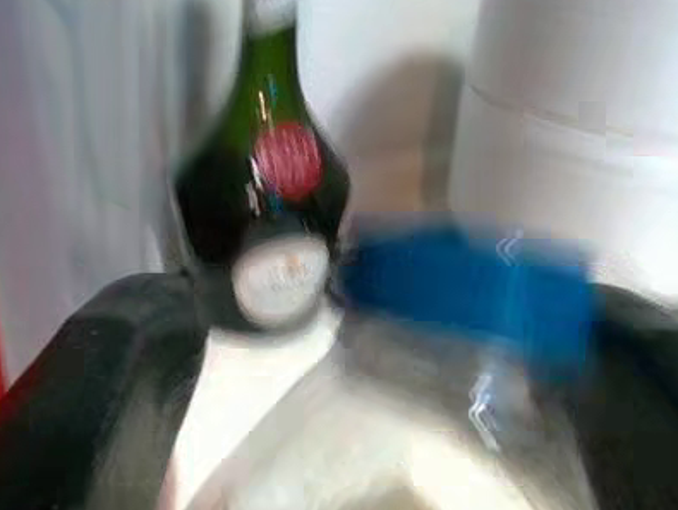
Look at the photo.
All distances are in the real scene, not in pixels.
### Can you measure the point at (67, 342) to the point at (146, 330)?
0.8 centimeters.

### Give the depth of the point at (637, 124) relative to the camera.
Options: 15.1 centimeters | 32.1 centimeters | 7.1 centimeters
32.1 centimeters

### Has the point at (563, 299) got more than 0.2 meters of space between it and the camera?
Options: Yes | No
No

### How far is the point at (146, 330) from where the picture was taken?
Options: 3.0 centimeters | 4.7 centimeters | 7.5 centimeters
7.5 centimeters

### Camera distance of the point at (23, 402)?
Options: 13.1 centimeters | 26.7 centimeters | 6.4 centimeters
6.4 centimeters

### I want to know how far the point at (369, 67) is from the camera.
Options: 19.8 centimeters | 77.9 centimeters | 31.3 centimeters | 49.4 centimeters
49.4 centimeters

